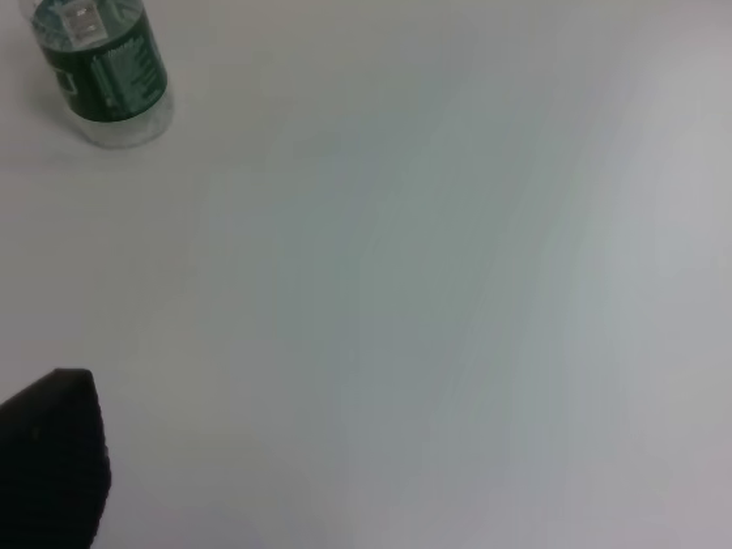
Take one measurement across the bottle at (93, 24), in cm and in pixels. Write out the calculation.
Actual size ~ 5.1 cm
Opposite edges: (40, 45), (142, 6)
Apparent size = sqrt((142 - 40)**2 + (45 - 6)**2) = 109 px
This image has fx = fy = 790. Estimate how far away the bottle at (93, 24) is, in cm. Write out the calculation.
Depth = focal length * actual size / apparent size = 790 * 5.1 / 109 = 37.0 cm
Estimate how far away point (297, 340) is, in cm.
38.0
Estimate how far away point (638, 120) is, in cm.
49.5
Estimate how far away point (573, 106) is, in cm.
49.9
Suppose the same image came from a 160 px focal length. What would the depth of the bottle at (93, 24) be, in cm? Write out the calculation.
Depth = focal length * actual size / apparent size = 160 * 5.1 / 109 = 7.5 cm
